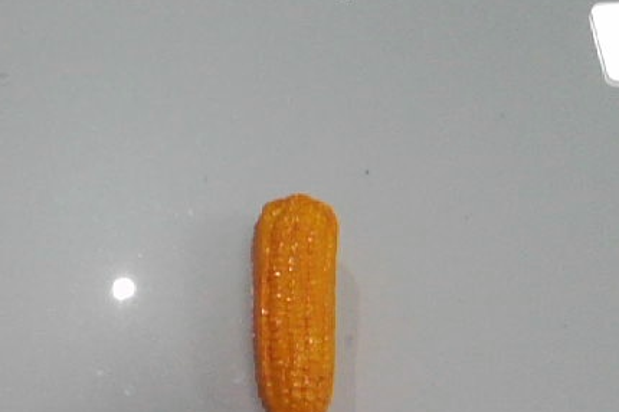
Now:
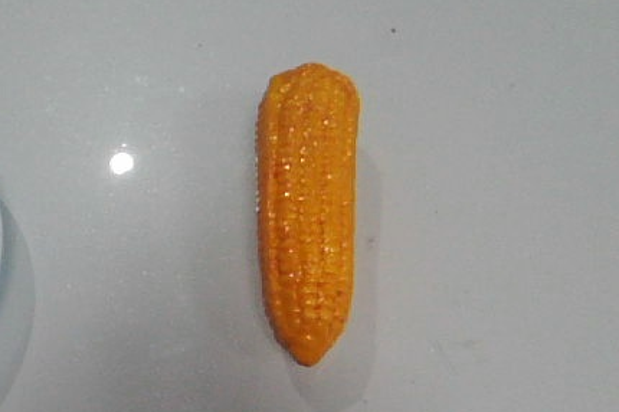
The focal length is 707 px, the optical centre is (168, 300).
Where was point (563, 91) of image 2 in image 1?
[509, 223]
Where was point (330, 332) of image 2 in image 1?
[314, 411]
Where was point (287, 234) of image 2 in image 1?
[277, 327]
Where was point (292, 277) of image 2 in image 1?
[282, 363]
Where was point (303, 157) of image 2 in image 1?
[291, 266]
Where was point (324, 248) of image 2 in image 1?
[309, 339]
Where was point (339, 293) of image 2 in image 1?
[321, 378]
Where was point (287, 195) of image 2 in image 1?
[278, 295]
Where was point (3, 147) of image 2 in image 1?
[34, 254]
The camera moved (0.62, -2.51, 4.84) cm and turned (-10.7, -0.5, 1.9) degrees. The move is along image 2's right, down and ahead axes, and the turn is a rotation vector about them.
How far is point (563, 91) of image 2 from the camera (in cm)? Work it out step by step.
In image 1: (509, 223)
Lens distortion: small
Without the rotation = (509, 223) rotated by (10.7, 0.5, -1.9) degrees = (526, 72)
Disparity in x = 526 - 563 = -37 px
Pixels from centre = 526 - 168 = 358 px
Depth = (focal length · move right - pixels from centre · move ahead) / disparity = (707 · 0.62 - 358 · 4.84) / (-37) = (438.34 - 1732.72) / (-37) = -1294.38 / (-37) = 35.0 cm
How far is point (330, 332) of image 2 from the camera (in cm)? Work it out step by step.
In image 1: (314, 411)
Lens distortion: small
Without the rotation = (314, 411) rotated by (10.7, 0.5, -1.9) degrees = (320, 273)
Disparity in y = 273 - 332 = -59 px
Pixels from centre = 273 - 300 = -27 px
Depth = (focal length · move down - pixels from centre · move ahead) / disparity = (707 · (-2.51) - (-27) · 4.84) / (-59) = (-1774.57 - (-130.68)) / (-59) = -1643.89 / (-59) = 27.9 cm
